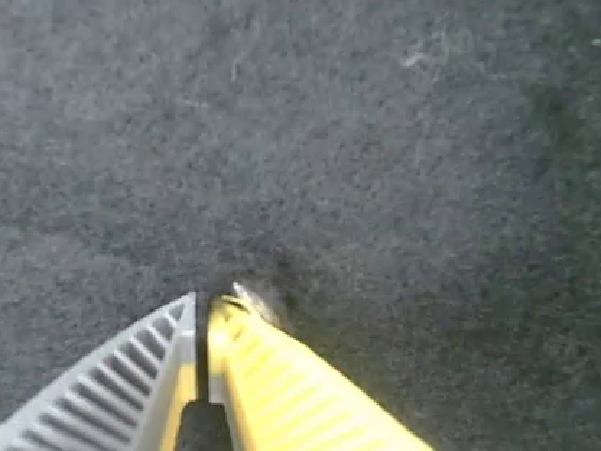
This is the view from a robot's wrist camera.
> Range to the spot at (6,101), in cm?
about 9.8 cm
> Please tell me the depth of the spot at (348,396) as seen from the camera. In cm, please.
about 9.2 cm
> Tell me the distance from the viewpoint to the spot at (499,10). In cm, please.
about 9.8 cm
